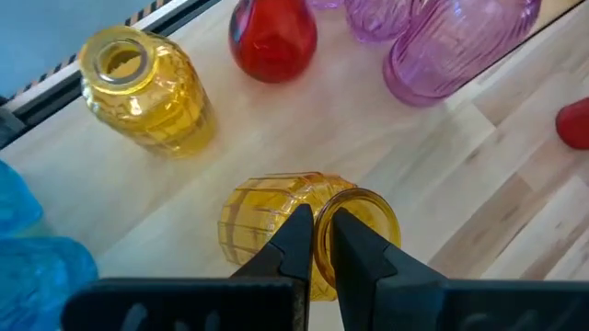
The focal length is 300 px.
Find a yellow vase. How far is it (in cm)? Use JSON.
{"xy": [143, 87], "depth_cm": 14.5}
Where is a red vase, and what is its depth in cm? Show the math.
Position in the image: (271, 39)
Edges: (229, 41), (316, 41)
Size in the image = 316 - 229 = 87 px
True size ≈ 6.4 cm
Distance from the camera = focal length * true size / size in the image = 300 * 6.4 / 87 = 22.1 cm
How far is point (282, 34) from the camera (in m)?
0.199
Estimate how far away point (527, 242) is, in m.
0.289
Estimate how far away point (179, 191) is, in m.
0.227
